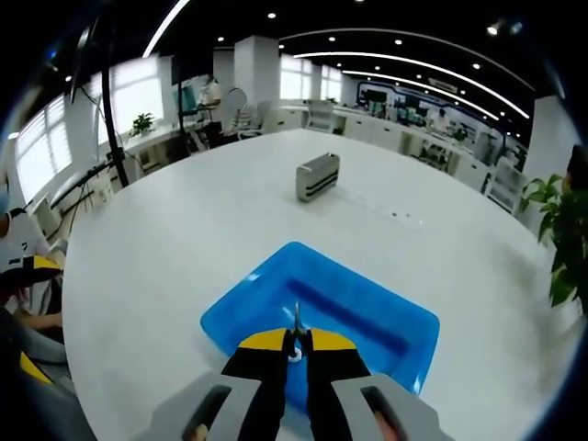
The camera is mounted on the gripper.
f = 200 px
Measured from the camera, the blue container at [241, 308] is 0.159 m away.
From the viewpoint, point [411, 342] is farther than point [266, 350] by approximately 0.072 m.
The depth of point [334, 123] is 2.442 m.
Of point [369, 141] and point [239, 80], nearest the camera position is point [369, 141].
